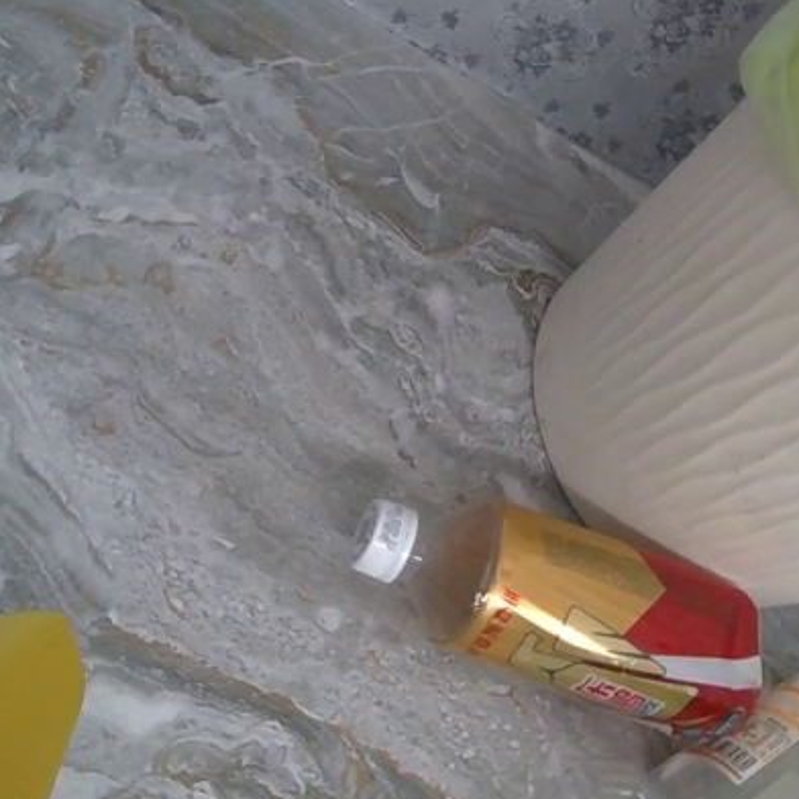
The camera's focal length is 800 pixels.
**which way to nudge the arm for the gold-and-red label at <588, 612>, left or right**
right

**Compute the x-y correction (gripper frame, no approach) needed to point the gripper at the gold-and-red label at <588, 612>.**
0.045 metres right / 0.155 metres down

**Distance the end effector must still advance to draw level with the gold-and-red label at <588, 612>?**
0.173 metres

